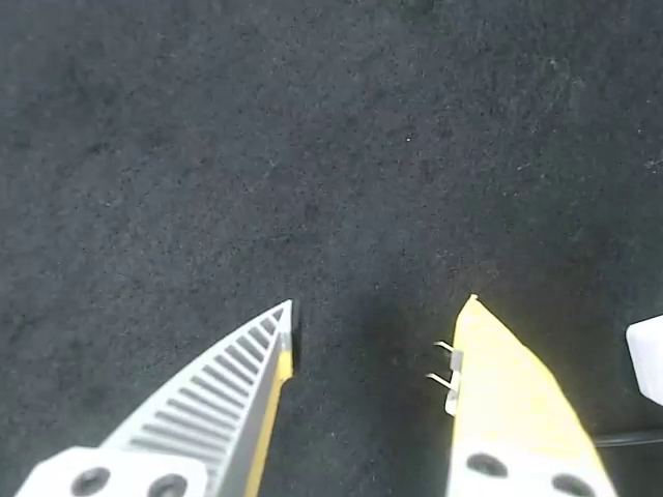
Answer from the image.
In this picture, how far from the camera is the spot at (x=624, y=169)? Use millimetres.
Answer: 180mm
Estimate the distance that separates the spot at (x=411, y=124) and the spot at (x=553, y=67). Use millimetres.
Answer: 59mm
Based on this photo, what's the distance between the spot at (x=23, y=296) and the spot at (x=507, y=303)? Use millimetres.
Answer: 177mm
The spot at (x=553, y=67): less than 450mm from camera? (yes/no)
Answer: yes
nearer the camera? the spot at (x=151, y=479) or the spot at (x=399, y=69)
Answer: the spot at (x=151, y=479)
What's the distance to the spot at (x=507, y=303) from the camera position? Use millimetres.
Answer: 178mm
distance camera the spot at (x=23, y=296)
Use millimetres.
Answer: 169mm
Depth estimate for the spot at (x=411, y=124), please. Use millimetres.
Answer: 176mm
